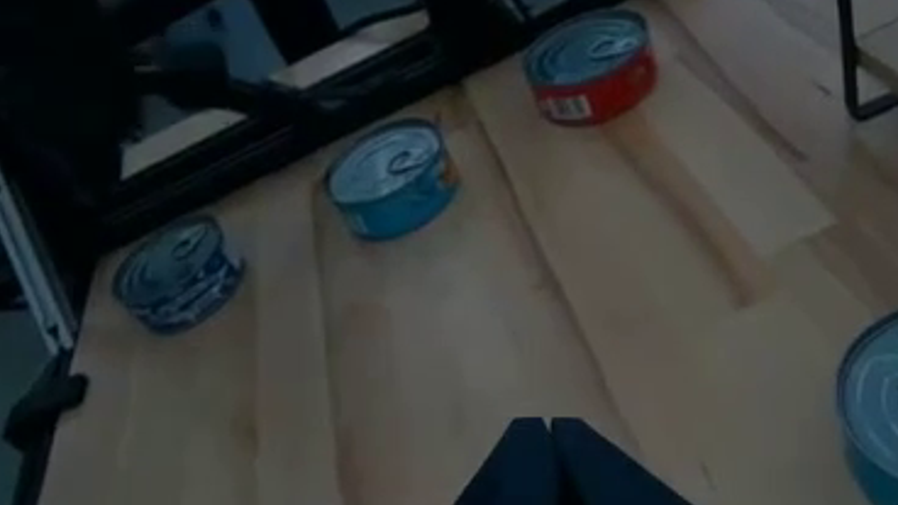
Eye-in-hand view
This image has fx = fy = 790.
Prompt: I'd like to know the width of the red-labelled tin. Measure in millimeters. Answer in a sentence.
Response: I'd say 78 mm.

